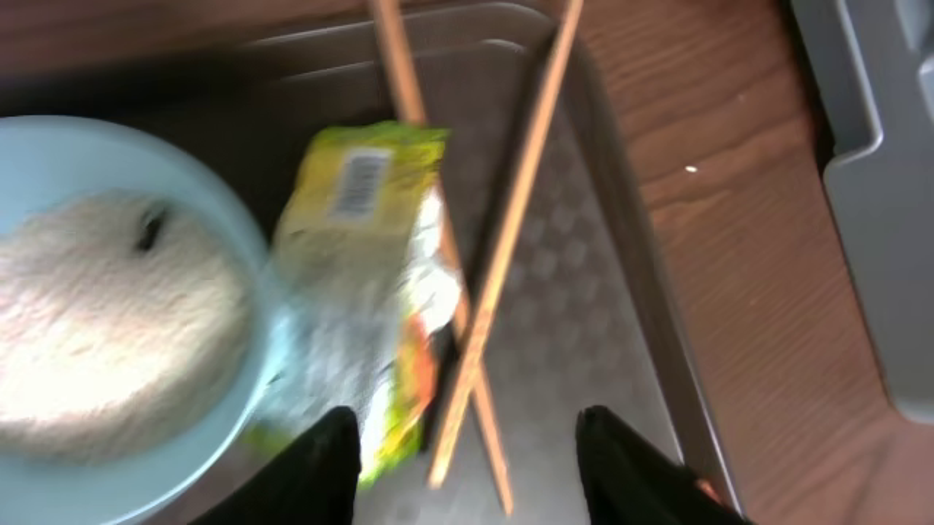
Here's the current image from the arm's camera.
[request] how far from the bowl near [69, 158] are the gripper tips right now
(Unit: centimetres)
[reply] 15.7 centimetres
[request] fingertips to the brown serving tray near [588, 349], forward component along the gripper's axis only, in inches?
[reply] 4.7 inches
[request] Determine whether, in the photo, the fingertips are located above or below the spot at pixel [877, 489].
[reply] above
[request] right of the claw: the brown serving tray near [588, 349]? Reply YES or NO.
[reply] YES
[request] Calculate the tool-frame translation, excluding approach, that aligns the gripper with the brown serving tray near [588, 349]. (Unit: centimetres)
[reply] right by 5.8 centimetres, down by 6.7 centimetres
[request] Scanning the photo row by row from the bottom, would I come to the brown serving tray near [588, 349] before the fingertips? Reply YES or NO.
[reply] NO
